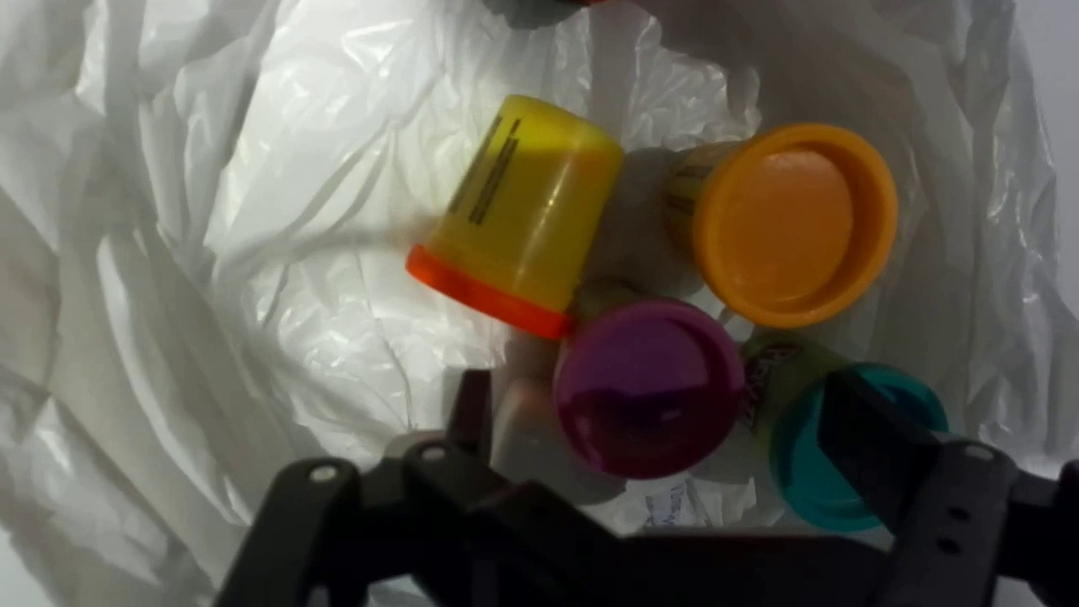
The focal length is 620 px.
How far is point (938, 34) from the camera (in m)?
0.145
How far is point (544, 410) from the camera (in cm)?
20.3
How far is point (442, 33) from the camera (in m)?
0.180
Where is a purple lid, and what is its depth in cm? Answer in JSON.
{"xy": [649, 362], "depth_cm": 16.5}
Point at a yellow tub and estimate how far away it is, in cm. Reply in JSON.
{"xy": [539, 203], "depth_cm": 16.2}
